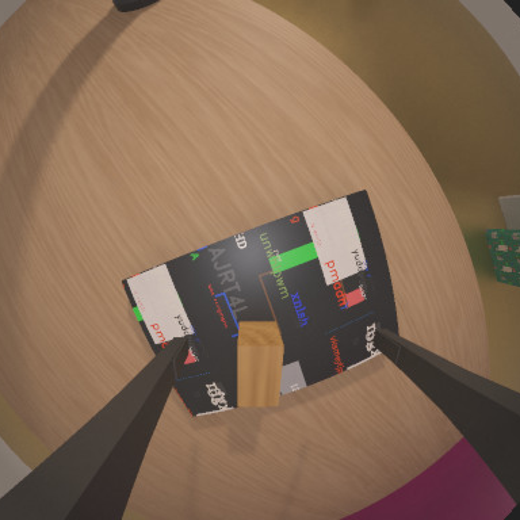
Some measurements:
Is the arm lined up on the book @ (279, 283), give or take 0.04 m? Yes
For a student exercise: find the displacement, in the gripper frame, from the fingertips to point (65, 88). 0.24 m left, 0.25 m up, 0.08 m forward
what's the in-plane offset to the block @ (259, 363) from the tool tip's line 0.01 m left, 0.02 m down
